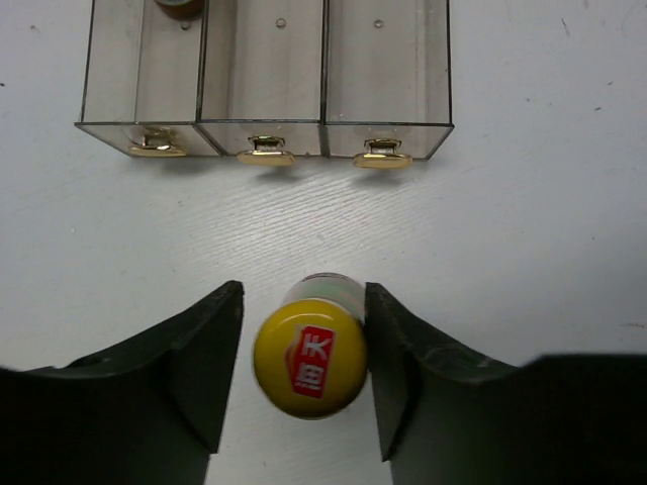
Input: How much distance separates the camera from the yellow cap?
Output: 0.11 m
Input: What gripper opening do I need for the yellow cap?
Output: 0.03 m
